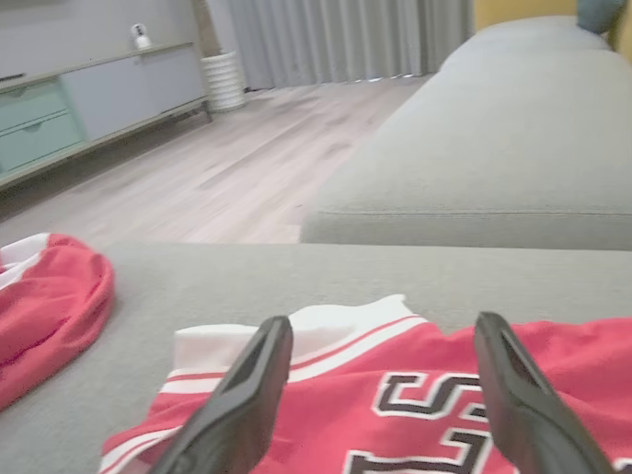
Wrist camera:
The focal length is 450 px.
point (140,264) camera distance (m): 0.48
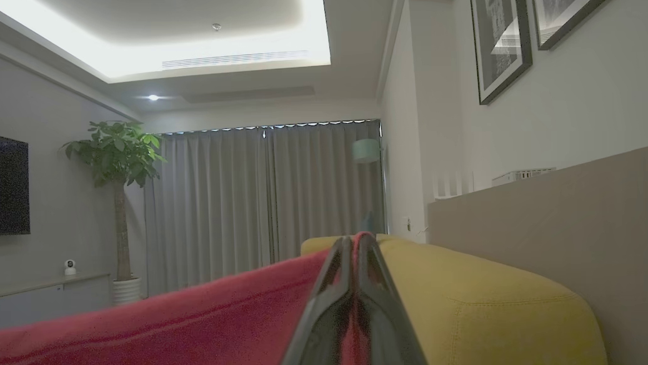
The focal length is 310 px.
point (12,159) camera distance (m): 2.43
